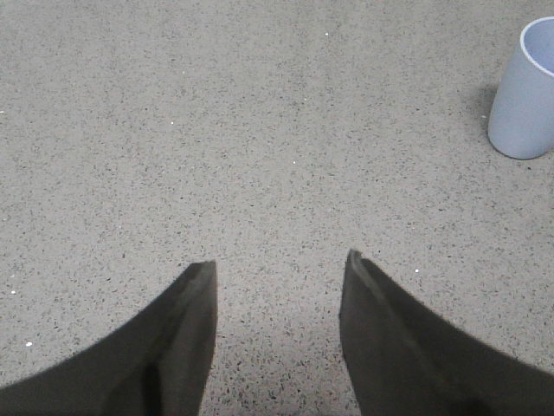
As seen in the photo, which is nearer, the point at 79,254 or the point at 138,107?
the point at 79,254

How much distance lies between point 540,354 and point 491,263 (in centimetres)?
7.2

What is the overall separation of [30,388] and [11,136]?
44.8cm

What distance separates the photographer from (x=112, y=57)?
1.628ft

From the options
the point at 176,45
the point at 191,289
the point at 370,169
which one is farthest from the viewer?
the point at 176,45

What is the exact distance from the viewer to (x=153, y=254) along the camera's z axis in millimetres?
357

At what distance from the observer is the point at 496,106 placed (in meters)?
0.380

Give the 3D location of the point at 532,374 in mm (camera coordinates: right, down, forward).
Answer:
(39, 28, 65)

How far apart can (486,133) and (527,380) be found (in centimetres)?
39.7

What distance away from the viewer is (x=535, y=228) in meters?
0.357

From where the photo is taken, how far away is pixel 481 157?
398 millimetres

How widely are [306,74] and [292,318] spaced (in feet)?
0.883

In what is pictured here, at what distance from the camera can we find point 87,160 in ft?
1.359

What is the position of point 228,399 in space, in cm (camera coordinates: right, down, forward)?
(-3.4, 14.5, 29.5)

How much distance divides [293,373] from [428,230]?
0.161 meters

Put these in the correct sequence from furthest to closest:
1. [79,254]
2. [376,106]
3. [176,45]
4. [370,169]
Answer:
[176,45] > [376,106] > [370,169] > [79,254]

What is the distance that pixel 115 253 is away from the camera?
358 millimetres

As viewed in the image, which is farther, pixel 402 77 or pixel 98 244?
pixel 402 77

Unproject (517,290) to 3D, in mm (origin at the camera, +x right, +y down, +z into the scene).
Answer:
(184, 78, 329)

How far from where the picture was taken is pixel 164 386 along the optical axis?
0.076m

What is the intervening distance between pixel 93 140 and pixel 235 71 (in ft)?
0.548

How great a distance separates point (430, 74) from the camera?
461 mm

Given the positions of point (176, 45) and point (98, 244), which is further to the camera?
point (176, 45)
